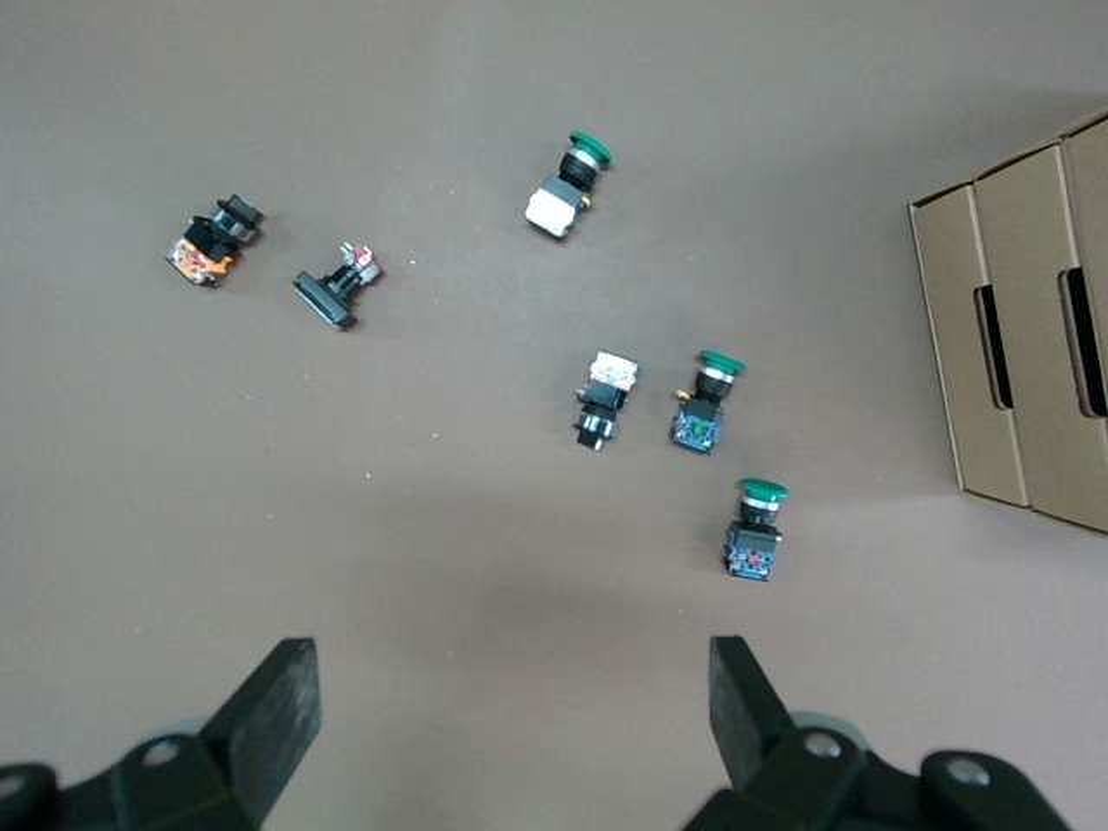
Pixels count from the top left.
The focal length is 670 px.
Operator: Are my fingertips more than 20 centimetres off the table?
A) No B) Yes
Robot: B
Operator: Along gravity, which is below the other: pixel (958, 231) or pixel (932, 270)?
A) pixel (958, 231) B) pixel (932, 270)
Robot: B
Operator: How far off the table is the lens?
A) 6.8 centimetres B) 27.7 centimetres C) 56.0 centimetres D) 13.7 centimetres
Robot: C
